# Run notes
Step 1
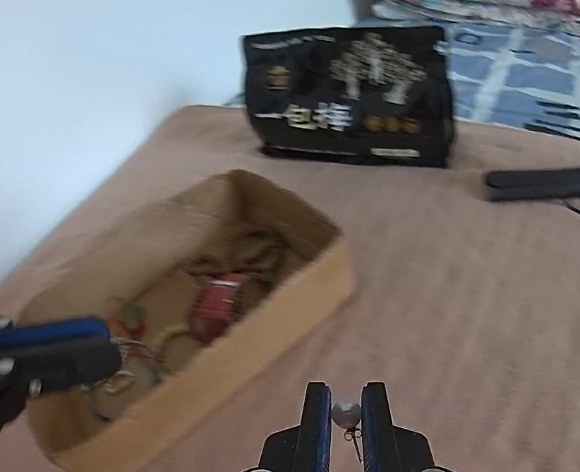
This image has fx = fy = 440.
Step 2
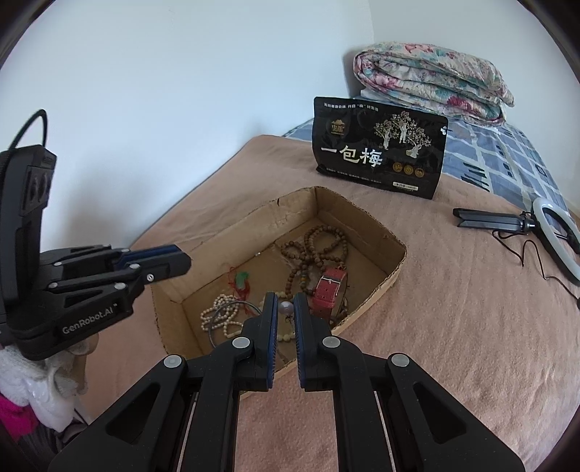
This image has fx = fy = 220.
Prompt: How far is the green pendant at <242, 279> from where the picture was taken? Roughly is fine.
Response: 284 mm.

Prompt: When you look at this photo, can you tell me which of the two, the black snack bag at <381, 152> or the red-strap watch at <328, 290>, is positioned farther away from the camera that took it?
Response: The black snack bag.

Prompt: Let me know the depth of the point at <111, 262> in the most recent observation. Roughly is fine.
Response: 134 mm.

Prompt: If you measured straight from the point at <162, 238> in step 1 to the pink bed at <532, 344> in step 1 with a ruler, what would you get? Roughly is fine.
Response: 326 mm.

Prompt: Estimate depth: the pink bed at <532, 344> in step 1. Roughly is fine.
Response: 259 mm.

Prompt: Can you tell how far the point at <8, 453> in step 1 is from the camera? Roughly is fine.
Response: 295 mm.

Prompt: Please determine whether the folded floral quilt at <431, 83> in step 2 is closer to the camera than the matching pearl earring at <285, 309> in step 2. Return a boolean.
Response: False

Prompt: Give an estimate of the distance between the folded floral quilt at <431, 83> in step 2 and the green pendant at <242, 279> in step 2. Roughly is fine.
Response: 1030 mm.

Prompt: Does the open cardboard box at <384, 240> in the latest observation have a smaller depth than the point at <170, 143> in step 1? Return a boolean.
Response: True

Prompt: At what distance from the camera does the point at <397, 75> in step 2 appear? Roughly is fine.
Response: 666 mm.

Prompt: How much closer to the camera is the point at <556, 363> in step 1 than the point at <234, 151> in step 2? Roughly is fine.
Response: 298 mm.

